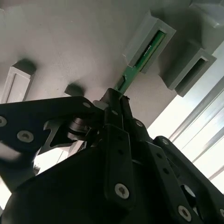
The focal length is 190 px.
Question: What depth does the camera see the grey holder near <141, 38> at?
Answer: The photo places the grey holder near <141, 38> at a depth of 5.2 in.

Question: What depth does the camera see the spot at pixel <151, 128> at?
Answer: The photo places the spot at pixel <151, 128> at a depth of 7.8 in.

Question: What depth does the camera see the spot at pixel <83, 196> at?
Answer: The photo places the spot at pixel <83, 196> at a depth of 2.5 in.

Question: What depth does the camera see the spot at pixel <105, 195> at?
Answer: The photo places the spot at pixel <105, 195> at a depth of 2.4 in.

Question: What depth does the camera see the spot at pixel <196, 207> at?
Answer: The photo places the spot at pixel <196, 207> at a depth of 3.7 in.

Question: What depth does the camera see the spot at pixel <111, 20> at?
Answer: The photo places the spot at pixel <111, 20> at a depth of 5.4 in.

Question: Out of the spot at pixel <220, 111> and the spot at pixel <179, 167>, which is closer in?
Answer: For the spot at pixel <220, 111> versus the spot at pixel <179, 167>, closer to the camera is the spot at pixel <179, 167>.

